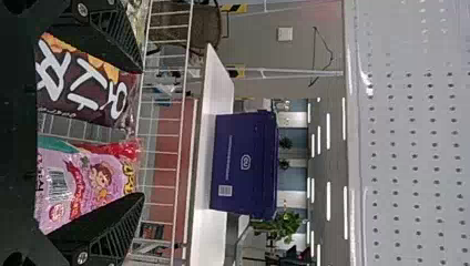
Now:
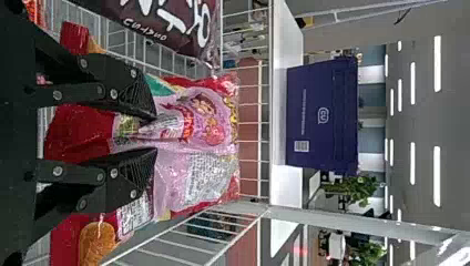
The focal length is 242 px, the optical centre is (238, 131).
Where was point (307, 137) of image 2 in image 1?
[231, 183]
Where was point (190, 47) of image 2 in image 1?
[101, 119]
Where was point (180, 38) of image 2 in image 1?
[90, 114]
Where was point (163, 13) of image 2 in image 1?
[74, 97]
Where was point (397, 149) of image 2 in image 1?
[317, 187]
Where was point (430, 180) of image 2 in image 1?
[341, 216]
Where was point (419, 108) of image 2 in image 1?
[332, 152]
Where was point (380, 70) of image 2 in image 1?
[304, 116]
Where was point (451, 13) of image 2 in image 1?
hidden
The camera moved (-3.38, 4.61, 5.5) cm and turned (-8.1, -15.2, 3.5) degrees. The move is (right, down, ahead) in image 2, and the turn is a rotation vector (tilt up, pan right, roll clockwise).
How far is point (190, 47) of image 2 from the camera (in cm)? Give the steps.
Match in image 1: (101, 119)
Lens distortion: small
Corrected for the turn = (101, 119) rotated by (8.1, 15.2, -3.5) degrees = (174, 93)
Disparity in y = 93 − 47 = 46 px
Pixels from centre = 93 − 131 = -38 px
Depth = (focal length × move down − pixels from centre × move ahead) ÷ disparity = (242 × 4.61 − (-38) × 5.5) ÷ 46 = (1115.62 − (-209)) ÷ 46 = 1324.62 ÷ 46 = 28.8 cm
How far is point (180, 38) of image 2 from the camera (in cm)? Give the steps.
Match in image 1: (90, 114)
Lens distortion: small
Corrected for the turn = (90, 114) rotated by (8.1, 15.2, -3.5) degrees = (164, 89)
Disparity in y = 89 − 38 = 51 px
Pixels from centre = 89 − 131 = -42 px
Depth = (focal length × move down − pixels from centre × move ahead) ÷ disparity = (242 × 4.61 − (-42) × 5.5) ÷ 51 = (1115.62 − (-231)) ÷ 51 = 1346.62 ÷ 51 = 26.4 cm
